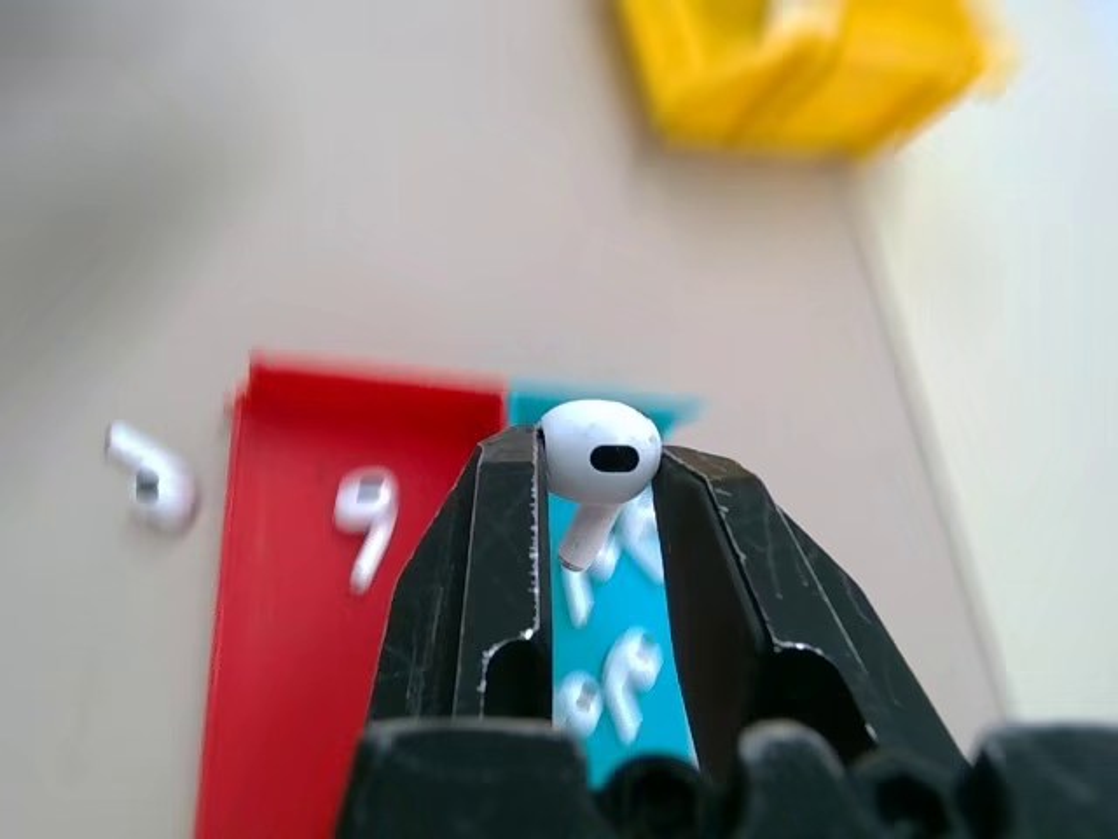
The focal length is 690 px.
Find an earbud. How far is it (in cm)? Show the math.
Position in the image: (367, 506)
Edge pixels: (365, 469), (365, 589)
Size in pixels = 589 - 469 = 120 px
Physical size: about 3.5 cm
Depth = focal length * physical size / size in pixels = 690 * 3.5 / 120 = 20.1 cm
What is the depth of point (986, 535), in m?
0.321
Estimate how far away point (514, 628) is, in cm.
6.1
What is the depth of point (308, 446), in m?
0.204
